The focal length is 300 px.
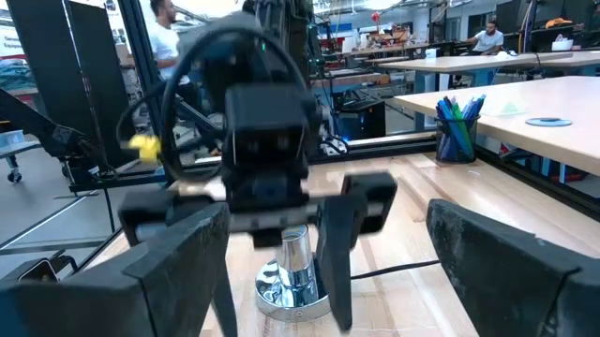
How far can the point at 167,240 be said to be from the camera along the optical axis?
0.251 feet

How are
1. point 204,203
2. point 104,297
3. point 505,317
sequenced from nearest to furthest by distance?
point 104,297 → point 505,317 → point 204,203

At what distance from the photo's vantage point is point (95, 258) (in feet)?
1.52

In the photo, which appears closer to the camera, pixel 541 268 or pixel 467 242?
pixel 541 268

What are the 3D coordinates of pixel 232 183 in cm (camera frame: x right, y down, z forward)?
(-4.5, 0.9, 20.2)

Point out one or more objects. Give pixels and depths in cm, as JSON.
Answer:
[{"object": "socket", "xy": [295, 274], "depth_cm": 32.5}]

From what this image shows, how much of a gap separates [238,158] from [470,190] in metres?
0.47

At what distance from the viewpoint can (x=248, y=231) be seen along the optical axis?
21.4 centimetres

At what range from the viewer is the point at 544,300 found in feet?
0.20

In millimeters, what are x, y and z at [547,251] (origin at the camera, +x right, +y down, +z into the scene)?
(56, 18, 68)

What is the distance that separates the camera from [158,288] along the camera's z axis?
0.215 feet

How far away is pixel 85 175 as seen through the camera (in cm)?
77.2

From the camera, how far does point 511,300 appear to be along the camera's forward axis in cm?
6.9

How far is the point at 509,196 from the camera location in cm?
49.1

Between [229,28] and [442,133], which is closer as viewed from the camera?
[229,28]

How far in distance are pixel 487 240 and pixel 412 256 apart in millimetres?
331

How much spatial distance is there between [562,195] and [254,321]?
1.590ft

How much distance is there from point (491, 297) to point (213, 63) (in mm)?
206
